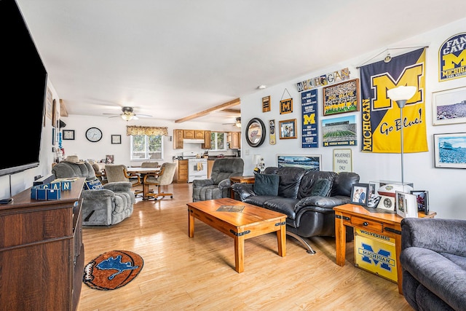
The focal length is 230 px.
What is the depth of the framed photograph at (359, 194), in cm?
248.6
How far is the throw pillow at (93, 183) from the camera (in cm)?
376.4
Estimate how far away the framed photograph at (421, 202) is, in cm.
214.5
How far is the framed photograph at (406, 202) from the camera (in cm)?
198.6
